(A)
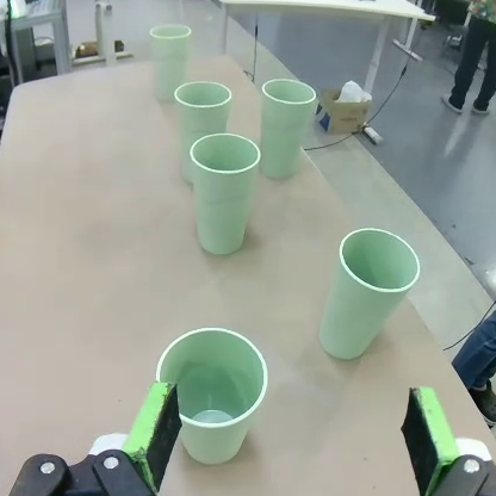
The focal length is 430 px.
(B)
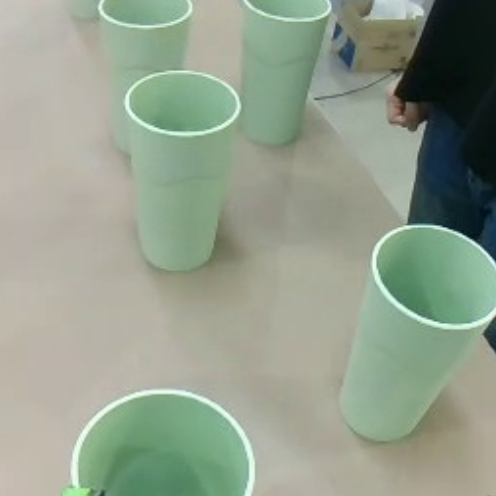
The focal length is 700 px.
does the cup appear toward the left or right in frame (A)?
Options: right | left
right
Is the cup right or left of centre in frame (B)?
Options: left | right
right
